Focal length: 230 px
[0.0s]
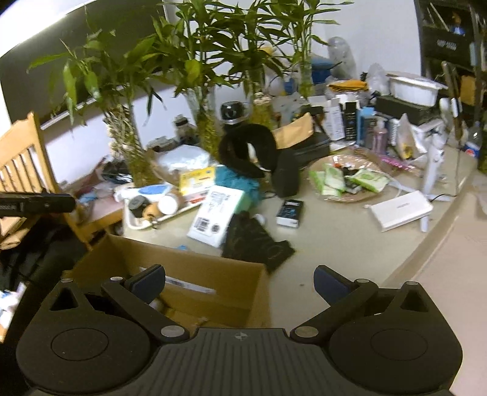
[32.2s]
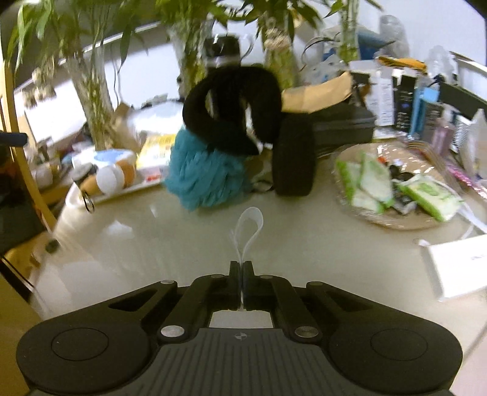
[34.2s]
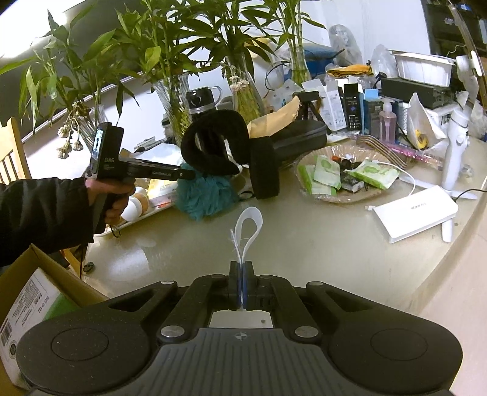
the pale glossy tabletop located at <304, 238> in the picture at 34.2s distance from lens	35.5 cm
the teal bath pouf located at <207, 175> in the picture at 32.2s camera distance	28.9 cm
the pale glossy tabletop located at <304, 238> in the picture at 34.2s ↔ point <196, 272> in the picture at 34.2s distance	18.1 cm
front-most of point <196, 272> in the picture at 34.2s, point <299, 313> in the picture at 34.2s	point <299, 313> in the picture at 34.2s
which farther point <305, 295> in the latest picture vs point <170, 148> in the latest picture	point <170, 148> in the latest picture
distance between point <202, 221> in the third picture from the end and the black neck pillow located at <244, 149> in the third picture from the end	25.2 cm
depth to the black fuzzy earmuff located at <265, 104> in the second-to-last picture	27.0 cm
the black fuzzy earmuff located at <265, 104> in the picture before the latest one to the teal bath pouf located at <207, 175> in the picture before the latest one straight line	11.9 cm
